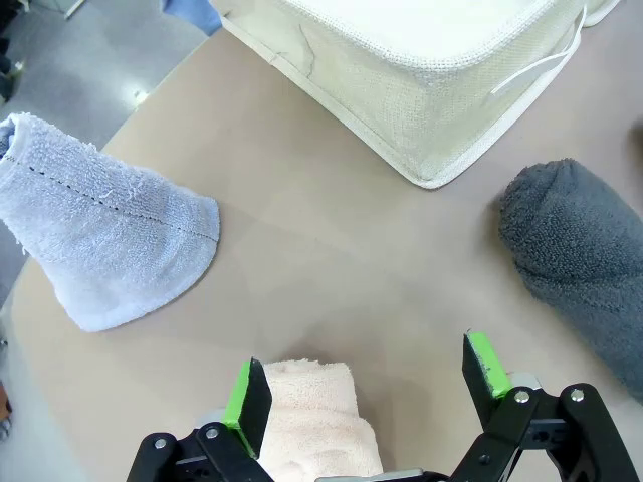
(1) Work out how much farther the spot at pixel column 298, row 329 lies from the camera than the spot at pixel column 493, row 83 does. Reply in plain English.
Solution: Taking the spot at pixel column 493, row 83 as the reference, the spot at pixel column 298, row 329 is farther away by 111 mm.
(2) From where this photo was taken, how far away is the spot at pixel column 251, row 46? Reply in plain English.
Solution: The spot at pixel column 251, row 46 appears at a camera distance of 290 mm.
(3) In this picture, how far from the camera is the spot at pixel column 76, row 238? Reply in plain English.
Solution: Measured from the camera, the spot at pixel column 76, row 238 is 162 mm away.
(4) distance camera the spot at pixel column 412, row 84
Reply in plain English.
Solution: Relative to the camera, the spot at pixel column 412, row 84 sits at a depth of 126 mm.
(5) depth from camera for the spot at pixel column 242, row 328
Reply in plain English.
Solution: In camera coordinates, the spot at pixel column 242, row 328 has a depth of 266 mm.
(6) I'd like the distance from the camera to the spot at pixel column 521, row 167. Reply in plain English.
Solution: The camera sees the spot at pixel column 521, row 167 at a depth of 231 mm.
